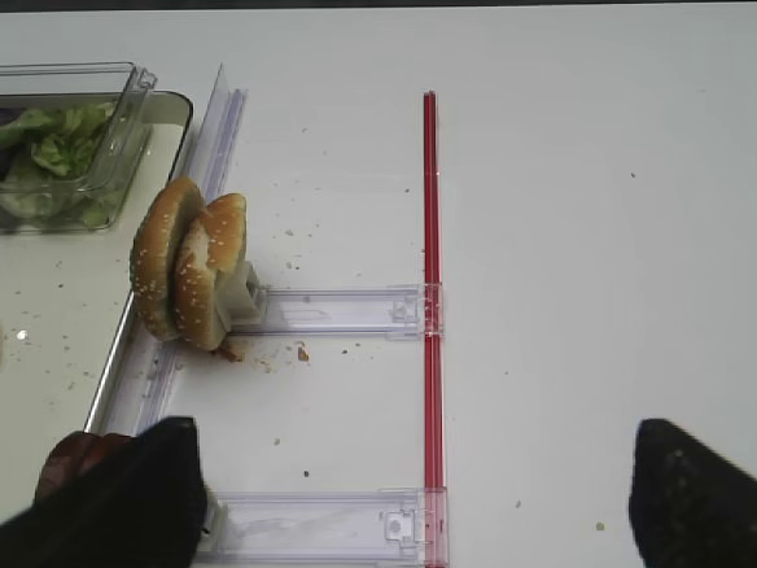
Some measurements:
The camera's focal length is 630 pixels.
Along the gripper's forward direction, how far do the fingertips have left to the patties at (77, 461)?
1) 7.3 centimeters
2) 4.0 centimeters
3) 13.5 centimeters
3) 13.5 centimeters
State whether the patties at (77, 461) appears left or right of the gripper.
1) left
2) right
1) left
